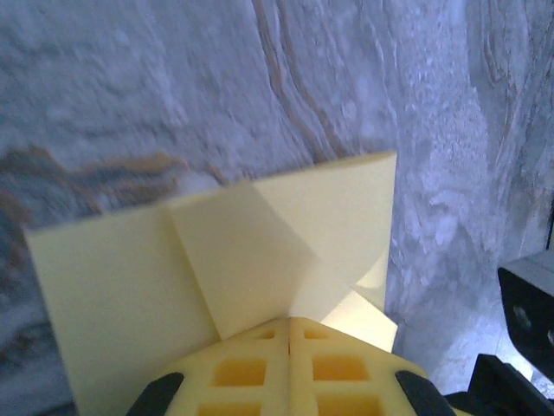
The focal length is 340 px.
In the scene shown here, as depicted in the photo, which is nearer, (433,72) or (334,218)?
(334,218)

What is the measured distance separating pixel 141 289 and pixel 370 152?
7.6cm

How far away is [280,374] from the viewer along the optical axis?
6.3 cm

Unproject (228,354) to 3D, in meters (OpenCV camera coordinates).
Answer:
(-0.011, 0.031, 0.071)

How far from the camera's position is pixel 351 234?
0.346ft

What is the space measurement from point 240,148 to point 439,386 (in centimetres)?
20.5

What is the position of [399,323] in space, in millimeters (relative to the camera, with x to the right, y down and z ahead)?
(51, 50, 146)

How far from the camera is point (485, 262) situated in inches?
8.54

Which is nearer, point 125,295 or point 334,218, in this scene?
point 125,295

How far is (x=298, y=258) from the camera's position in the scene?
0.091 metres

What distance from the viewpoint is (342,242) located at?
0.339 feet

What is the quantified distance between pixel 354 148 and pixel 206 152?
1.95 inches

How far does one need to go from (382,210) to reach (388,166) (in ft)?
0.048

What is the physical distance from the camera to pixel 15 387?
2.10 inches

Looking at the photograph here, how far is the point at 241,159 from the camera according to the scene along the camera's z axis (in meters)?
0.074

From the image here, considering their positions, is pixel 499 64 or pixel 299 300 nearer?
pixel 299 300

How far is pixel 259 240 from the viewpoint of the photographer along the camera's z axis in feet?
0.268
